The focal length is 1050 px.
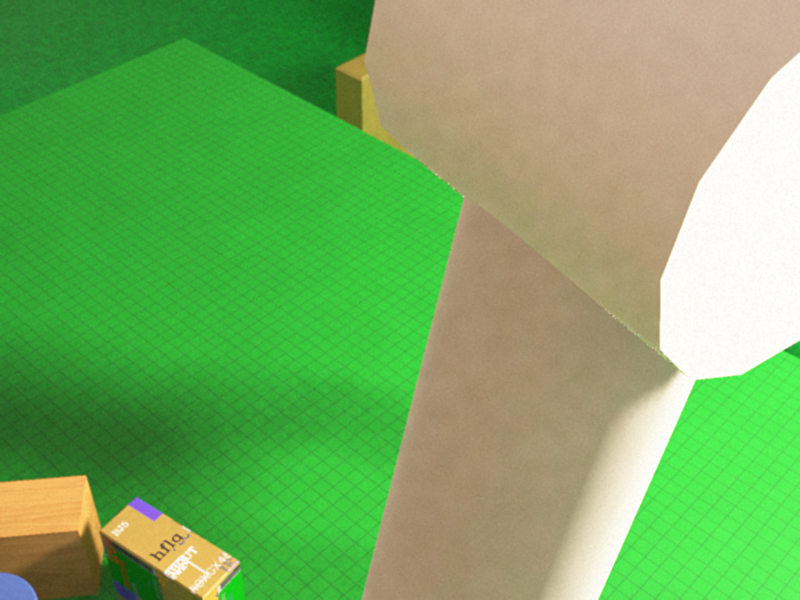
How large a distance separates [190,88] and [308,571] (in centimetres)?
61.5

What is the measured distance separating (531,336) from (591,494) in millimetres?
54

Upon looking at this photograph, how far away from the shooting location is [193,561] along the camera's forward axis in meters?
0.574

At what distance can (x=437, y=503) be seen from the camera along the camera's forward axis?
30.1 cm

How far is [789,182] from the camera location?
0.212 meters

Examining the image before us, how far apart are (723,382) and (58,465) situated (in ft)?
1.581

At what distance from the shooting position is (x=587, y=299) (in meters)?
0.248

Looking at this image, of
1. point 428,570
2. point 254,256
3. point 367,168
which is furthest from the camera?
point 367,168

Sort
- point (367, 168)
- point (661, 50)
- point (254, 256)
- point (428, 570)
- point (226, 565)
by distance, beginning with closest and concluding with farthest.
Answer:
point (661, 50) → point (428, 570) → point (226, 565) → point (254, 256) → point (367, 168)

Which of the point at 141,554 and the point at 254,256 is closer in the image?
the point at 141,554

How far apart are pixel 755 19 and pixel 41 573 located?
54.9 centimetres

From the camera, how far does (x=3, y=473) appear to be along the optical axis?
0.707m

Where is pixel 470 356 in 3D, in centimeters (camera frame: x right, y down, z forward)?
(1.9, 1.5, 27.5)

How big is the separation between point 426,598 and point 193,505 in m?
0.400

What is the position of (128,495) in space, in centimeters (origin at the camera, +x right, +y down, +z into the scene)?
(-18.0, 13.0, 69.4)

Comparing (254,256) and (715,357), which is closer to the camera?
(715,357)

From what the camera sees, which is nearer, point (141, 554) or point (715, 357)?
point (715, 357)

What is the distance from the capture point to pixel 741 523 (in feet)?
2.240

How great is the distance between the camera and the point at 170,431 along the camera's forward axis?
0.737 meters

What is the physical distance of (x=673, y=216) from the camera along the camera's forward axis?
19.8cm

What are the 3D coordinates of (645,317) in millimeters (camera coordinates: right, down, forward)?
(51, 4, 217)

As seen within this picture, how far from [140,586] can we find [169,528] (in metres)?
0.041

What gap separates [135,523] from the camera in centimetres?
59.3
